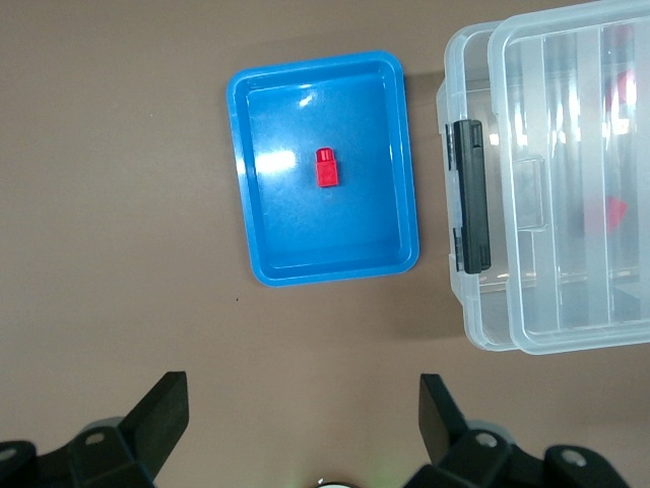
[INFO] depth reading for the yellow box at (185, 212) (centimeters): Not visible.
[INFO] direct distance the surface at (40, 183)–the red block at (326, 168) (centimeters): 47
[INFO] the surface at (108, 405) depth (centimeters): 70
[INFO] blue tray pixel: (242, 183)
[INFO] the surface at (466, 394) observed depth (centimeters): 68
